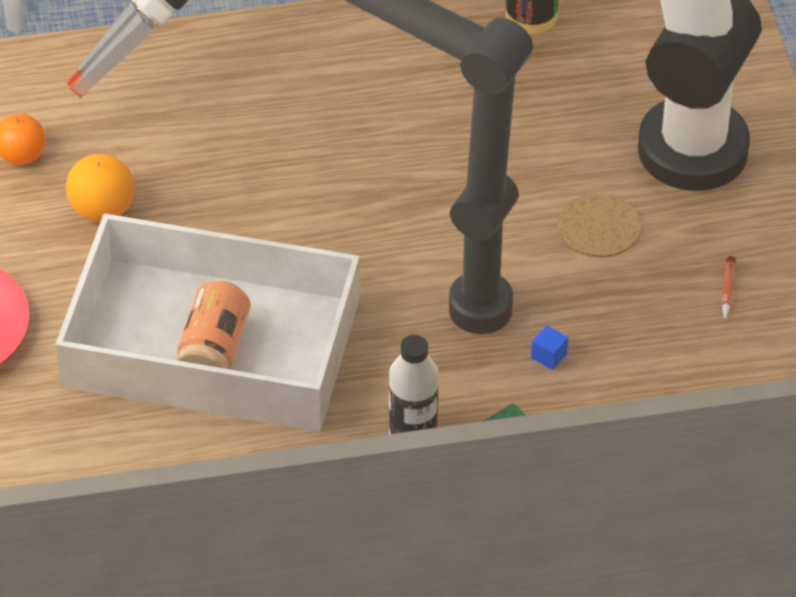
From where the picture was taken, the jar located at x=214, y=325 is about 3.67 meters away.
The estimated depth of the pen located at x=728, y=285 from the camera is 3.79 meters.
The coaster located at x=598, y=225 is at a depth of 3.86 meters.
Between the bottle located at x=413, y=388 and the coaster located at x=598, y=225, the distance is 0.42 meters.
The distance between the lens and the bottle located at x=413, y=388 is 3.56 meters.
